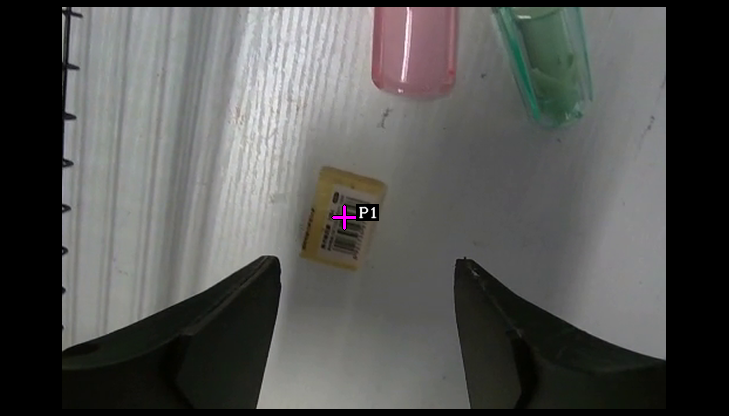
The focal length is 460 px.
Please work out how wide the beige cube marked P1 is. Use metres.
0.02 m

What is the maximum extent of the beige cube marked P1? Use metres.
0.03 m

